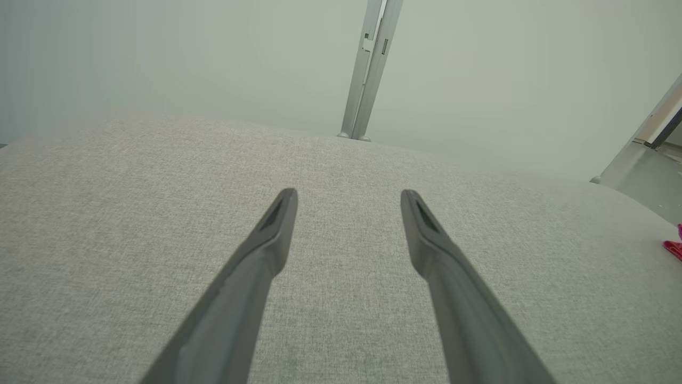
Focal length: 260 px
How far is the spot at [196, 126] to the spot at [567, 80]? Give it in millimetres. roughly 954 mm
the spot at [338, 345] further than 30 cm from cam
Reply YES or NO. NO
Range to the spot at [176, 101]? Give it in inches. roughly 25.8 in
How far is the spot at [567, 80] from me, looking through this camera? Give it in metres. roughly 0.723 m
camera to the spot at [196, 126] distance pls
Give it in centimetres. roughly 35.9 cm
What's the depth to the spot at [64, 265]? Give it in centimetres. roughly 16.4 cm
